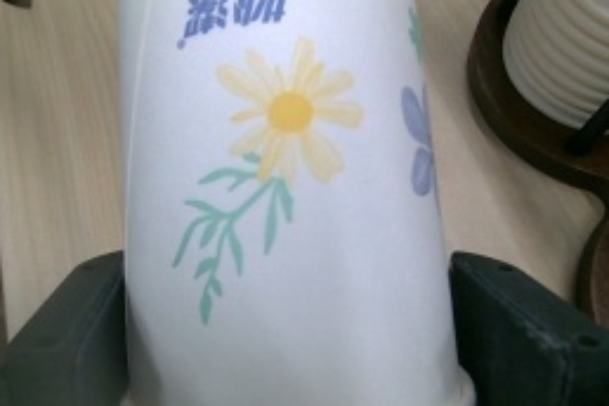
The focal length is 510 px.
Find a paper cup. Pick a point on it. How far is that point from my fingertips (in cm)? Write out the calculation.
Where the fingertips would meet: pixel (287, 284), depth ~ 11.2 cm
Paper cup: pixel (298, 376), depth ~ 5.9 cm
Ahead = object depth - fingertip depth = 5.9 - 11.2 = -5.3 cm
Right of the fingertips ~ -0.3 cm
Down from the fingertips ~ 0.8 cm
Straight-line distance = sqrt(ahead**2 + right**2 + down**2) = sqrt((-5.3)**2 + (-0.3)**2 + 0.8**2) = 5.4 cm
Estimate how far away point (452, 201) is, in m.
0.189
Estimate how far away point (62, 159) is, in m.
0.218
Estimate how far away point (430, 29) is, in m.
0.217
